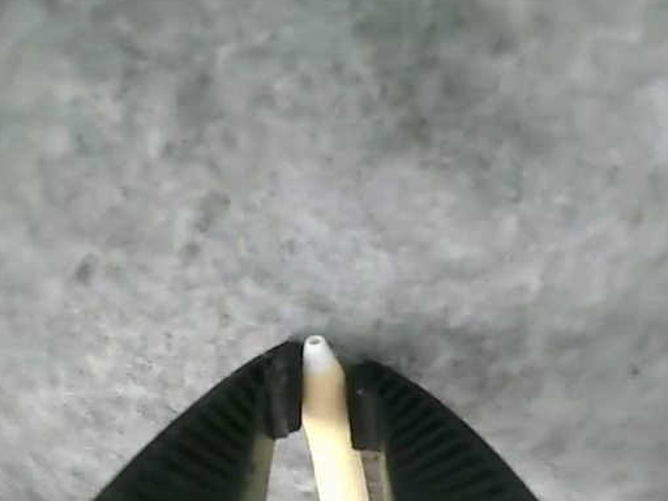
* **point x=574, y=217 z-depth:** 9 cm.
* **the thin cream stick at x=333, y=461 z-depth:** 12 cm.
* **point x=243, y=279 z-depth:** 11 cm.
